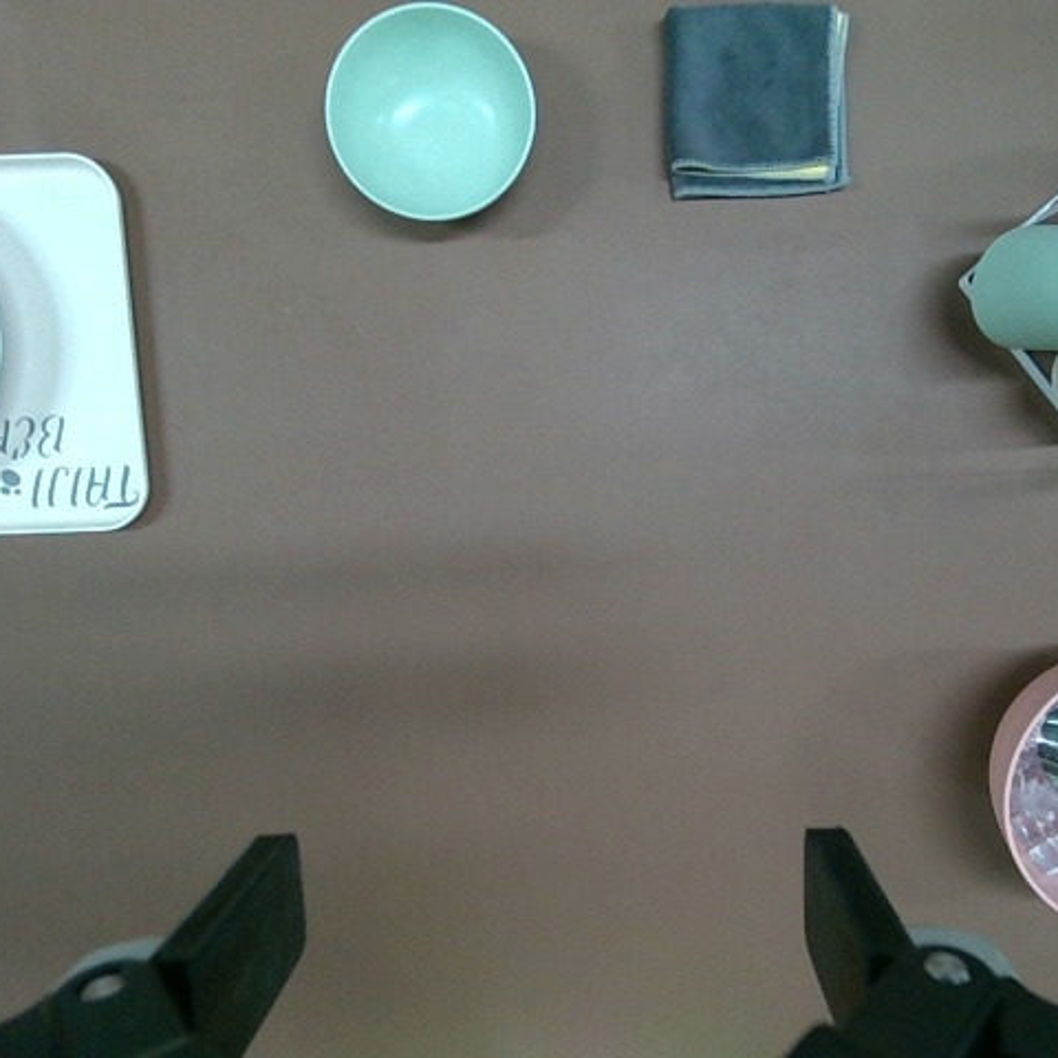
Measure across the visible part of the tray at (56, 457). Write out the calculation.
Physical size ≈ 26.8 cm
Edge pixels: (15, 155), (26, 531)
Size in the image = √((26 - 15)² + (531 - 155)²) = 376 px
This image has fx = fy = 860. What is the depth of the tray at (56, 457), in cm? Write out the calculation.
Depth = focal length · physical size / size in the image = 860 · 26.8 / 376 = 61.3 cm
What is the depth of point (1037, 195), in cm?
59.7
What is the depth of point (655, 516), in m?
0.626
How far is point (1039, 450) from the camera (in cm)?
61.8
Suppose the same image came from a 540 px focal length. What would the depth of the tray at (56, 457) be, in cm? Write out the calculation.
Depth = focal length · physical size / size in the image = 540 · 26.8 / 376 = 38.5 cm
